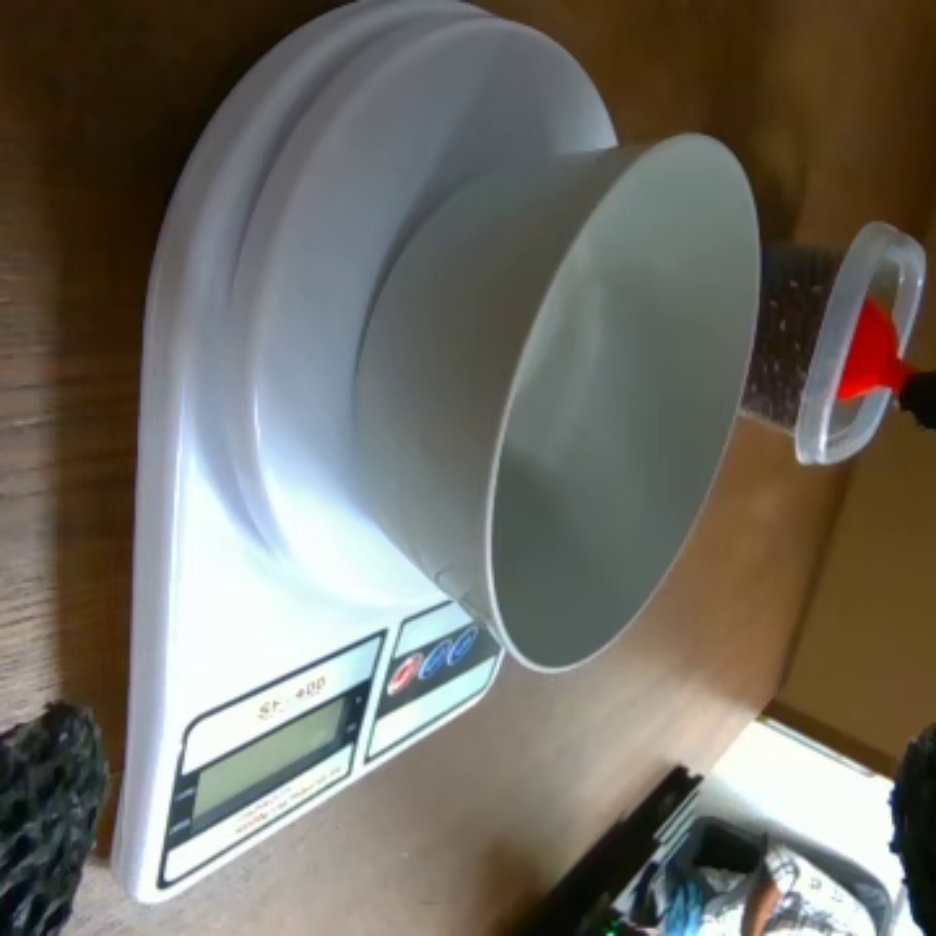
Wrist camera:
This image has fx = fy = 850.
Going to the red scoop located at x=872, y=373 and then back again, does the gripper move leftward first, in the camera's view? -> no
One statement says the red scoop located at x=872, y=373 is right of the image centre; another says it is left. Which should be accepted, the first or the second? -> the first
